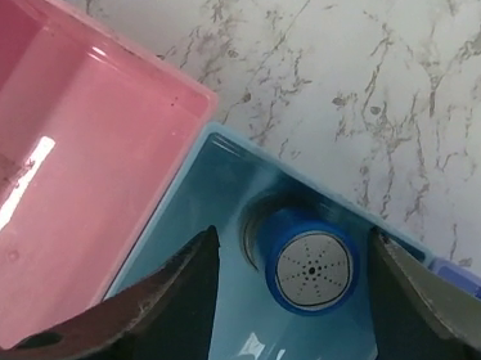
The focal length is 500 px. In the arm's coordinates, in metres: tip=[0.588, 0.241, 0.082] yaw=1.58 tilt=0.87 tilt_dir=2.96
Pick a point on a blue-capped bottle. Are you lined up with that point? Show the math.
Blue-capped bottle: pixel (314, 266)
Spot straight below the gripper: (292, 244)
Error right in the picture ~ 0.004 m
Error up in the picture ~ -0.004 m
Picture right, in the arm's axes = (cos(yaw), sin(yaw)) = (cos(1.58), sin(1.58)) = (-0.009, 1.000)
Picture up, in the arm's axes = (-sin(yaw), cos(yaw)) = (-1.000, -0.009)
Move = error right * picture right + error up * picture up = 0.004 * (-0.009, 1.000) + (-0.004) * (-1.000, -0.009) = (0.004, 0.004) m
Target = tip + move = (0.588, 0.241) + (0.004, 0.004) = (0.592, 0.245) m
Distance to move = sqrt(0.004**2 + 0.004**2) = 0.006 m
Lined up (within 0.02 m)? 0.006 < 0.02, so yes
